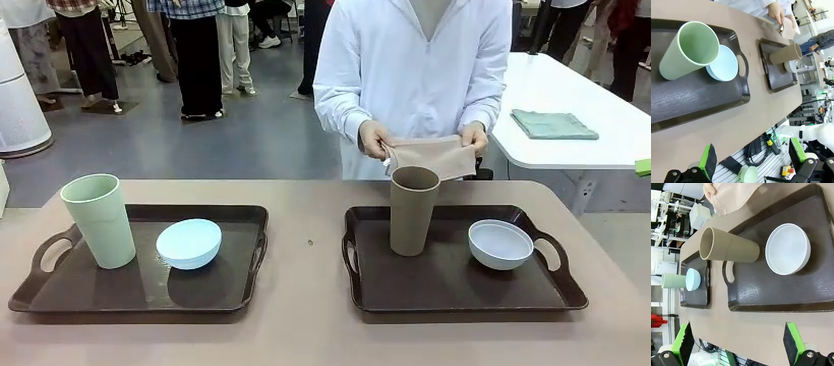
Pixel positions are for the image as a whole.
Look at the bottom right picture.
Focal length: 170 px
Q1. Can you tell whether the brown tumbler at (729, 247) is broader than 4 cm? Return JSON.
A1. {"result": true}

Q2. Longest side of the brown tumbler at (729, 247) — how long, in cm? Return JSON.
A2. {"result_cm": 17.2}

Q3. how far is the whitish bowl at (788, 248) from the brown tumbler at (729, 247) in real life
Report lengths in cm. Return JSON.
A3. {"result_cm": 14.7}

